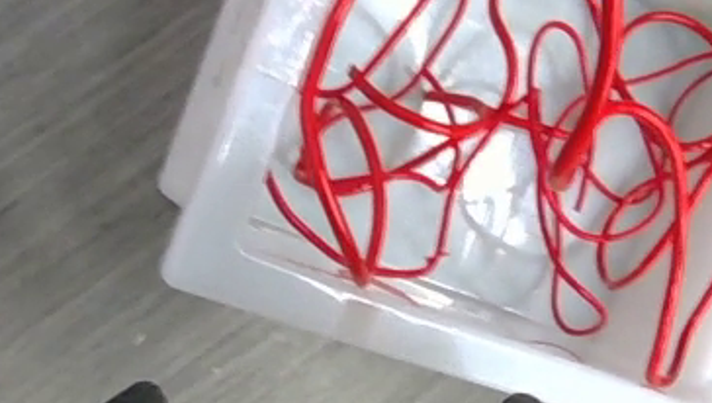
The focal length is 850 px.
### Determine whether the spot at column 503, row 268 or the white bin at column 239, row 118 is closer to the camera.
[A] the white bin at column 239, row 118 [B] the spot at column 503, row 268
A

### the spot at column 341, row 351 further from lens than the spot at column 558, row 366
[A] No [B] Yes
B

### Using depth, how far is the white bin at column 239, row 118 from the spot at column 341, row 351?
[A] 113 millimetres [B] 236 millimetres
A

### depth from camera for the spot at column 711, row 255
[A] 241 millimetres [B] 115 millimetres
A

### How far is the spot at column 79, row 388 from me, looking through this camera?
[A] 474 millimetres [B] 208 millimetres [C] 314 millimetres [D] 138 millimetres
B

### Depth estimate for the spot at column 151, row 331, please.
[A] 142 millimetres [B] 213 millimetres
B

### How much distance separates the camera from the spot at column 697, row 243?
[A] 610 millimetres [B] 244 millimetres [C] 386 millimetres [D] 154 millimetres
B

